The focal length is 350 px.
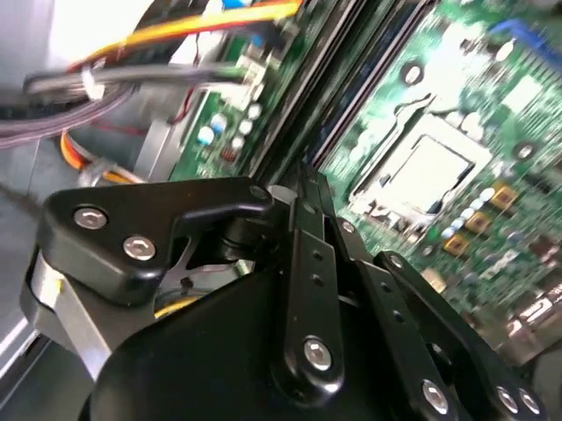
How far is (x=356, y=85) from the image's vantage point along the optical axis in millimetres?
165

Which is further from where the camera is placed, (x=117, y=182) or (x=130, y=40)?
(x=117, y=182)

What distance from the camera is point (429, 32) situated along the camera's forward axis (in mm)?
154

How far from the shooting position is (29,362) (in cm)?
17.4

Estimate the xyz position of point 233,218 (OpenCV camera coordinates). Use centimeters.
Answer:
(-1.5, 0.4, 11.1)

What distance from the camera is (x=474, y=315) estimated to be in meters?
0.238

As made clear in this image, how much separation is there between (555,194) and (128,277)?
0.222 metres

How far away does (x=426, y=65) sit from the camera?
0.161 meters

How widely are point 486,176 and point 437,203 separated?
0.093 feet

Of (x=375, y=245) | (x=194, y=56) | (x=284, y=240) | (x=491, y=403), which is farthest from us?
(x=375, y=245)

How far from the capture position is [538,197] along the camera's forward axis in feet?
0.633

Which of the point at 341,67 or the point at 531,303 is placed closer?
the point at 341,67

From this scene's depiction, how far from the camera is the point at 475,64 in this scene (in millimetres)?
160

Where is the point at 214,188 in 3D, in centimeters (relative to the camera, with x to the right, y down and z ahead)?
(-2.1, -0.6, 11.1)

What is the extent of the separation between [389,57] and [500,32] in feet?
0.159

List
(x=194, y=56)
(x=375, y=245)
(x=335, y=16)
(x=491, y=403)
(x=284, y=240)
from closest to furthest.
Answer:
(x=491, y=403) < (x=284, y=240) < (x=335, y=16) < (x=194, y=56) < (x=375, y=245)

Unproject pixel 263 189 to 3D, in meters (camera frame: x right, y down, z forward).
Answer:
(-0.006, -0.006, 0.127)

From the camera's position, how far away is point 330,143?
18.0 centimetres

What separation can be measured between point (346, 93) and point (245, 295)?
12.1cm

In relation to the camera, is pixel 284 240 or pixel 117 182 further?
pixel 117 182

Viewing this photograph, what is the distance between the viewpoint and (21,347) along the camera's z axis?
150 millimetres

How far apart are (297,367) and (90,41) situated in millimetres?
193

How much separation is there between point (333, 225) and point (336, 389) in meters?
0.076
